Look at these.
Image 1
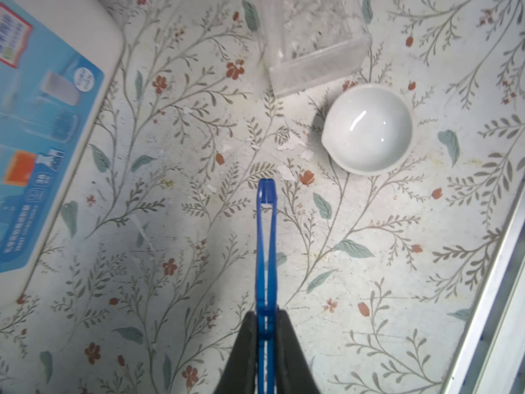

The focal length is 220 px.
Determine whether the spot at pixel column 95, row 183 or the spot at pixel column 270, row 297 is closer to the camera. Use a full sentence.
Comparing how far the spot at pixel column 95, row 183 and the spot at pixel column 270, row 297 are from the camera, the nearer is the spot at pixel column 270, row 297.
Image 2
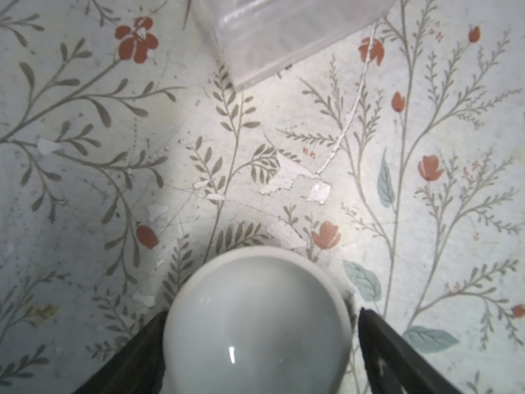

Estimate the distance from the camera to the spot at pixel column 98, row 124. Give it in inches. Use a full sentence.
The spot at pixel column 98, row 124 sits 3.8 inches from the camera.
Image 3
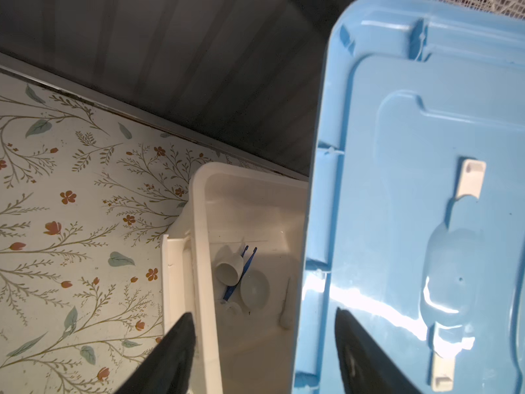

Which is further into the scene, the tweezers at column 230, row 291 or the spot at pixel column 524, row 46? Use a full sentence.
As for the tweezers at column 230, row 291 and the spot at pixel column 524, row 46, the farther away is the tweezers at column 230, row 291.
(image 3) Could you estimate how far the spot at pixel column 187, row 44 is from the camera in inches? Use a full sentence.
The distance from the camera to the spot at pixel column 187, row 44 is 12.8 inches.
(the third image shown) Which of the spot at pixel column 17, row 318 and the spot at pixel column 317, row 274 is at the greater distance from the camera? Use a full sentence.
Of the spot at pixel column 17, row 318 and the spot at pixel column 317, row 274, the one sitting further away is the spot at pixel column 17, row 318.
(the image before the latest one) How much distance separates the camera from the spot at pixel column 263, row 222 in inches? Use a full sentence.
The range from the camera to the spot at pixel column 263, row 222 is 3.9 inches.
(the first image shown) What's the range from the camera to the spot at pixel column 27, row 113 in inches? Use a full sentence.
The spot at pixel column 27, row 113 is at a depth of 6.4 inches.
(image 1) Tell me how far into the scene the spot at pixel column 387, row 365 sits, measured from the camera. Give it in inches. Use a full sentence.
In camera coordinates, the spot at pixel column 387, row 365 has a depth of 6.7 inches.
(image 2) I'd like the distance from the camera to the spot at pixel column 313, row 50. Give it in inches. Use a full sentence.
The z-distance from the camera to the spot at pixel column 313, row 50 is 3.9 inches.
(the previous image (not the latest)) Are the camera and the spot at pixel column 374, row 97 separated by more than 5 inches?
Nope
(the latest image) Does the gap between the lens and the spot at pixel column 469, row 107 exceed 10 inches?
Nope
